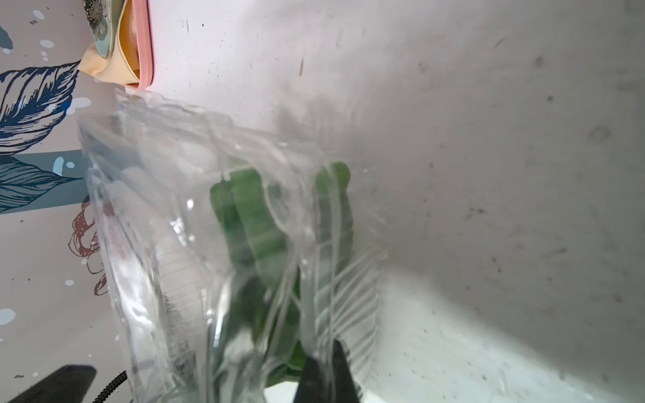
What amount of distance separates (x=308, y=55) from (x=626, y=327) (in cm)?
15.2

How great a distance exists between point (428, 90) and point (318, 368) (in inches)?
3.74

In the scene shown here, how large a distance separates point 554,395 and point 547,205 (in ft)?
0.20

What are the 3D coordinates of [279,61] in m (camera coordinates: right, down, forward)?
(-0.025, -0.076, 0.158)

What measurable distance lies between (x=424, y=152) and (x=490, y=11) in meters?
0.04

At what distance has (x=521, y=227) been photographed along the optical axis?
0.09 meters

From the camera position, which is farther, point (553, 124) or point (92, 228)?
point (92, 228)

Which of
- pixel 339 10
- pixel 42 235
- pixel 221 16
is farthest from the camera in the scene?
pixel 42 235

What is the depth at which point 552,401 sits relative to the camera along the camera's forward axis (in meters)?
0.09

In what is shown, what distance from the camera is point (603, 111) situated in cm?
7.1

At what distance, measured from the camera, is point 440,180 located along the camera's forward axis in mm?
105

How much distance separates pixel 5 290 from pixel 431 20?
0.67 m

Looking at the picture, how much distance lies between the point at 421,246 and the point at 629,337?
62mm

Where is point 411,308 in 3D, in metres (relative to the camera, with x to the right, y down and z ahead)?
(0.041, 0.046, 0.127)

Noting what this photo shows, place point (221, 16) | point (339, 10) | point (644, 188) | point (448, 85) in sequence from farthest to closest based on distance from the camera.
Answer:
point (221, 16), point (339, 10), point (448, 85), point (644, 188)

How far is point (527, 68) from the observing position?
0.08 m

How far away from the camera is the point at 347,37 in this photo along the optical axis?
0.12 metres

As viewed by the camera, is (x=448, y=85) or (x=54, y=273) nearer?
(x=448, y=85)

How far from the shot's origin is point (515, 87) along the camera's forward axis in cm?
8.3

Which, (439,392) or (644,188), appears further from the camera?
(439,392)

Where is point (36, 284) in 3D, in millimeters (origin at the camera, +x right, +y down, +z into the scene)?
(-476, 129, 462)

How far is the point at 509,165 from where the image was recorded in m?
0.09

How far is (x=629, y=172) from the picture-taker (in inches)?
2.75
